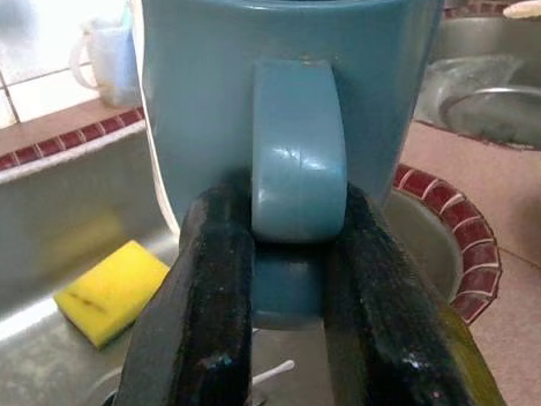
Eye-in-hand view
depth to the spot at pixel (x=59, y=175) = 15.3 in
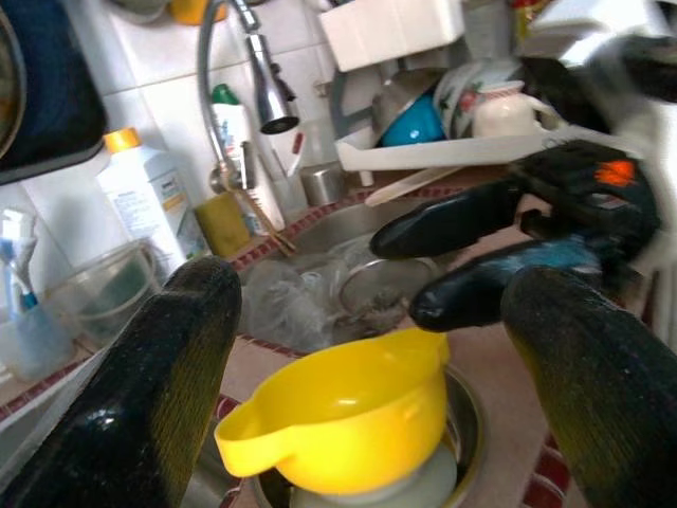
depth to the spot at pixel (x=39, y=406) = 17.8 in
